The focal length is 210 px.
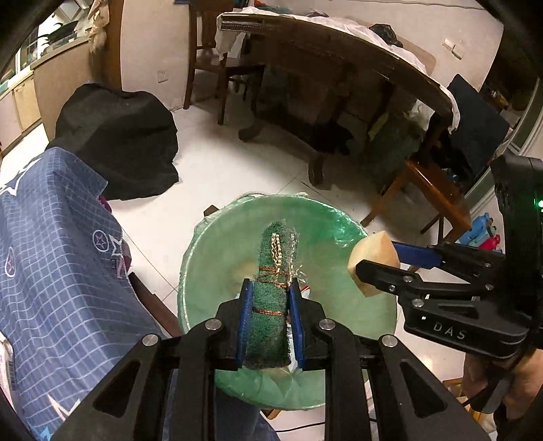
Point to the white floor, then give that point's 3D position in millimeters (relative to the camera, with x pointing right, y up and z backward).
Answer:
(221, 163), at (-249, 338, -986)

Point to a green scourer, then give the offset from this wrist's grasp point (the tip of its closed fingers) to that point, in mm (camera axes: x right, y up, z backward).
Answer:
(272, 326), offset (1, -14, 32)

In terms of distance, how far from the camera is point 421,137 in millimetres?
888

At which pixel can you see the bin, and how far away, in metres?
(217,237), 0.233 metres

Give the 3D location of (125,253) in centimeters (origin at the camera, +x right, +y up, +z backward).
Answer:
(-32.8, -5.2, -38.5)

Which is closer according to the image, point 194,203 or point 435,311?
point 435,311

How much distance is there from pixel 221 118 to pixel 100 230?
1.16 m

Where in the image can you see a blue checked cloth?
(51, 254)

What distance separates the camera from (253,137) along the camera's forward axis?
1.12 meters

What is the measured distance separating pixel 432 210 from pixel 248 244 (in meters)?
1.60

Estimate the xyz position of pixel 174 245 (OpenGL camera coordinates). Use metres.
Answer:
(-0.351, -0.051, -0.699)

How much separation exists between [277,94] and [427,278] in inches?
58.77

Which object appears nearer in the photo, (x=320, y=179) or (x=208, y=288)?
(x=208, y=288)

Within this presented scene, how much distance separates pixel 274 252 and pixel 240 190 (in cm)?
82.1

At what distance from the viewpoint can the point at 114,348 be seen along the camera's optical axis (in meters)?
0.11

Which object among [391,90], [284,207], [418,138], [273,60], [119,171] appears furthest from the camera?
[391,90]

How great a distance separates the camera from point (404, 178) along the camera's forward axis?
0.69 m

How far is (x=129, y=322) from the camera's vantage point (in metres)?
0.17

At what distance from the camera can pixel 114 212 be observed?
70.3 centimetres

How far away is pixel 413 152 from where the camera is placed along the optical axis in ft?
3.06

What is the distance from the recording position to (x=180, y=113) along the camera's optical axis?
1.23 metres
